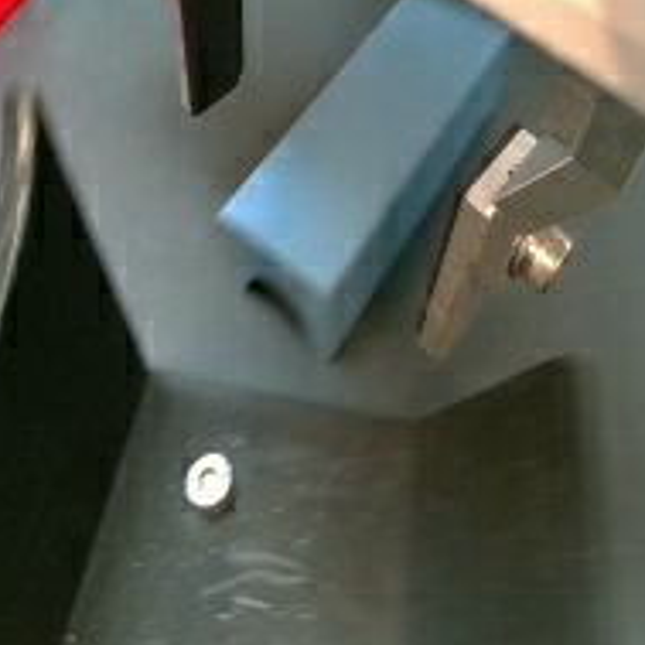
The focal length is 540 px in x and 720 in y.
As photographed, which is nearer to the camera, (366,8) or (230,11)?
(230,11)

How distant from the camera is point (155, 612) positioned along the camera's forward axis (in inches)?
4.52

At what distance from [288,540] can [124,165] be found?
0.121 metres

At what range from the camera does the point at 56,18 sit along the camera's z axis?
0.760 ft

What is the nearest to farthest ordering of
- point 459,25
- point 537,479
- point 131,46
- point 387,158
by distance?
point 537,479
point 387,158
point 459,25
point 131,46

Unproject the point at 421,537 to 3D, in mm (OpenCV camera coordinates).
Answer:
(21, 35, 118)

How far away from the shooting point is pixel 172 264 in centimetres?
16.7

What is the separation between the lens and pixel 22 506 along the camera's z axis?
3.71 inches

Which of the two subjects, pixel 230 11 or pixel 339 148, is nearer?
pixel 230 11

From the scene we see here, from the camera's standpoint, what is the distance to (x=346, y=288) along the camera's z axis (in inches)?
5.34

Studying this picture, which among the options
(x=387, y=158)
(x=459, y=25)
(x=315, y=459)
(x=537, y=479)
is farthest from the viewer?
(x=459, y=25)

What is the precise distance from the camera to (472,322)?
0.154 m

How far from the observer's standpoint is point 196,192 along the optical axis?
18.0cm

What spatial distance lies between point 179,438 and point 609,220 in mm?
136

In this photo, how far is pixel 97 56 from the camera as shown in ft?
0.713

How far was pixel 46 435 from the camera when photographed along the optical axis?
0.099 metres

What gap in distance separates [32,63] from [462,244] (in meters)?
0.200

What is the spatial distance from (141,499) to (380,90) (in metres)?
0.112

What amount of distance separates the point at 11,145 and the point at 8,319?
0.074ft

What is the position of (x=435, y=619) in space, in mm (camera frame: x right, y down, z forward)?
(22, 43, 107)

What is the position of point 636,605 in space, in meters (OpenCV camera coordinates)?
(0.067, 0.046, 0.121)

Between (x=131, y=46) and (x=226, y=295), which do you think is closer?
(x=226, y=295)

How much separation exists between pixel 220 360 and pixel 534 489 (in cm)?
8.5
